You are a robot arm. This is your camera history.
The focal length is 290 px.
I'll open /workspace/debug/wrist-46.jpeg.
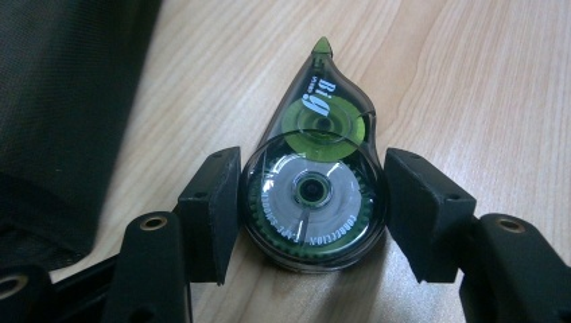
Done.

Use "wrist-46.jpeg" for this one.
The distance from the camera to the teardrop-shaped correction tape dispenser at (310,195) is 0.088 metres.
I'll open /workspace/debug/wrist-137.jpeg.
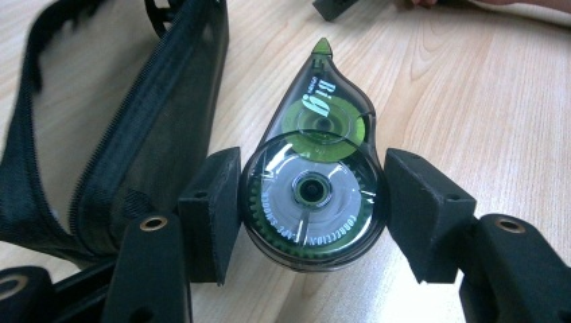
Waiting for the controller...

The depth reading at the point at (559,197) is 0.177 metres.
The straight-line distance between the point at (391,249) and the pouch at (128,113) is 0.143 metres.
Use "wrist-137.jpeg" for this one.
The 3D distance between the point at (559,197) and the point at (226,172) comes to 0.206 metres.
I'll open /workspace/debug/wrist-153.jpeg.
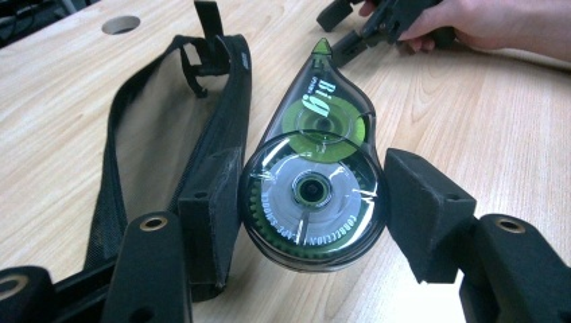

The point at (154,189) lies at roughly 0.230 metres from the camera.
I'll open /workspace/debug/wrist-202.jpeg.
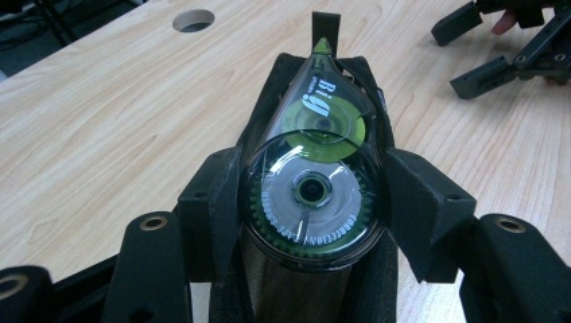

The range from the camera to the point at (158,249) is 0.060 metres.
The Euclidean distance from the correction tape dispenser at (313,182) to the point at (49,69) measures 0.352 metres.
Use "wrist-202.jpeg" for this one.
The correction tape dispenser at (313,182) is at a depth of 0.093 metres.
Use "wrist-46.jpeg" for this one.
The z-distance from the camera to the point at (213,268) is 0.075 metres.
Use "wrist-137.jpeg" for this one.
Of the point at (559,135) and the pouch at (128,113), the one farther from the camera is the point at (559,135).
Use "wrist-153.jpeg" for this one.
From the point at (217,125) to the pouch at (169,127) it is 0.122 metres.
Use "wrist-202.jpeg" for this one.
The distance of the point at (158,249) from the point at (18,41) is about 2.035 metres.
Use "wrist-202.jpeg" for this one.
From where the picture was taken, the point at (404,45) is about 0.298 metres away.
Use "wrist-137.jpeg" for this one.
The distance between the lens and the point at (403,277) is 0.149 metres.
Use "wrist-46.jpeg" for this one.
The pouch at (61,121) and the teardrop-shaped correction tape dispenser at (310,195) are 0.079 metres apart.
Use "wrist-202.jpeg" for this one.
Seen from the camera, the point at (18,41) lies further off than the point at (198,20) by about 1.122 metres.
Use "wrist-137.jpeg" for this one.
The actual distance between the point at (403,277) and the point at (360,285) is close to 0.023 metres.
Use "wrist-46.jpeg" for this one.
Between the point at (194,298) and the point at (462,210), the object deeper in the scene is the point at (194,298).
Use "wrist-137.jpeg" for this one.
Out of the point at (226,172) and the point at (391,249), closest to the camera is the point at (226,172).
